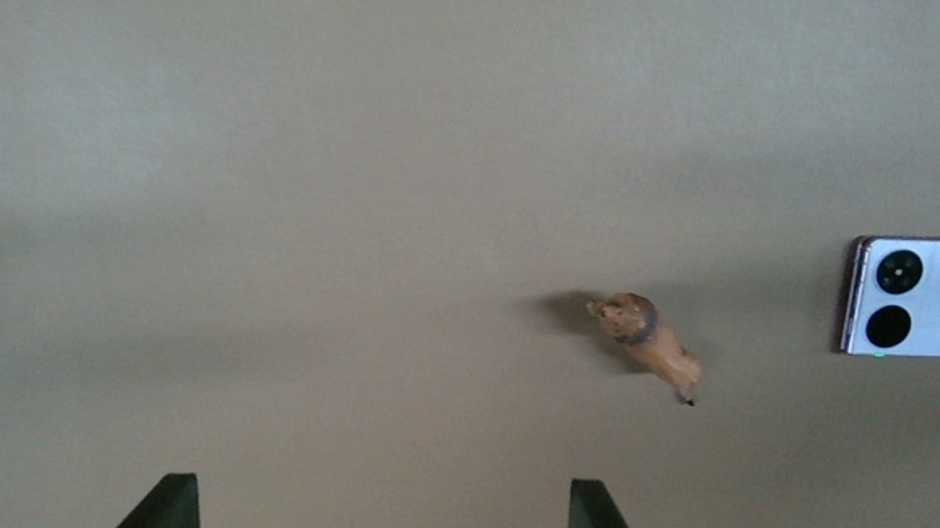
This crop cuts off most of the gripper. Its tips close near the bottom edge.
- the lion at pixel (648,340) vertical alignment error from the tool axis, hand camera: Up 0.3 cm.
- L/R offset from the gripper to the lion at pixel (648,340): Right 15.0 cm.
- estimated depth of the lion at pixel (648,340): 39.5 cm.
